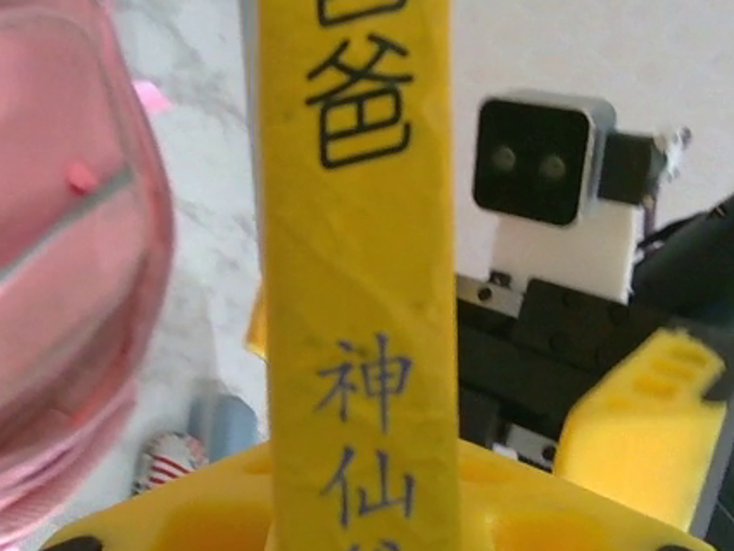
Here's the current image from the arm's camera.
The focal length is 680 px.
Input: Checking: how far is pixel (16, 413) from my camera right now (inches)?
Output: 12.2 inches.
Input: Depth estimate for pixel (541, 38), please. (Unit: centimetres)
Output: 74.4 centimetres.
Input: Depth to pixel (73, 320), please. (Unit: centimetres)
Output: 33.6 centimetres.
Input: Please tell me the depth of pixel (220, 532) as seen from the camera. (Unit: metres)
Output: 0.073 metres.
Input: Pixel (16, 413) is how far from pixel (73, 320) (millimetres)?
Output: 51 millimetres.
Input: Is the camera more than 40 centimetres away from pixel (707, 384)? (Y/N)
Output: N.
